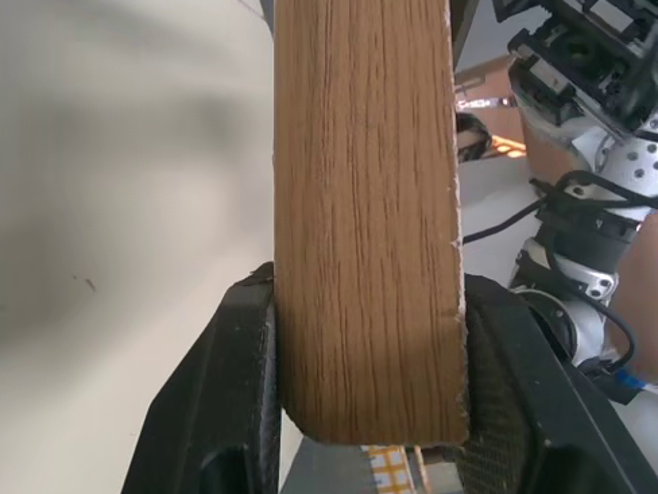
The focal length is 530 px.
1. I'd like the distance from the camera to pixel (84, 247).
approx. 0.197 m
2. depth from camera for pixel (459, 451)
approx. 0.084 m
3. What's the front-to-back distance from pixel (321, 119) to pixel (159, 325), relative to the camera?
approx. 0.145 m
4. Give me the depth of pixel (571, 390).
approx. 0.065 m
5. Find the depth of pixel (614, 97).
approx. 0.231 m
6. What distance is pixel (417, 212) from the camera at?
approx. 0.080 m
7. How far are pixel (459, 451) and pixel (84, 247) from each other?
approx. 0.163 m
